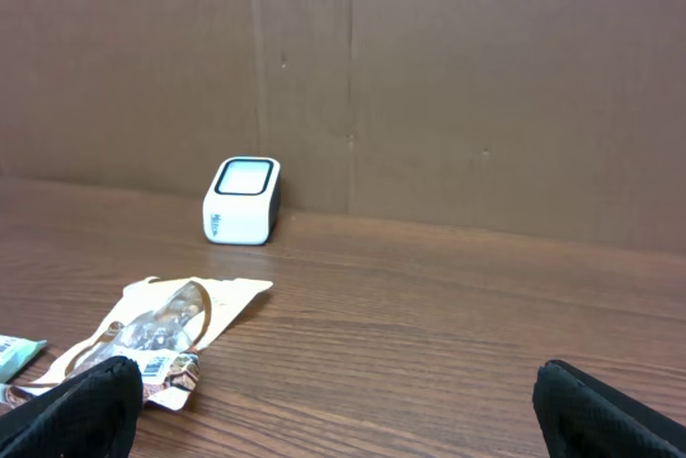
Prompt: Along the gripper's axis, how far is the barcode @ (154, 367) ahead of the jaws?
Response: 16cm.

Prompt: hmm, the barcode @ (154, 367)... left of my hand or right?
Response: Left.

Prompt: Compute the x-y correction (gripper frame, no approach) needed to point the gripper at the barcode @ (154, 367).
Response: Left by 14cm / down by 15cm.

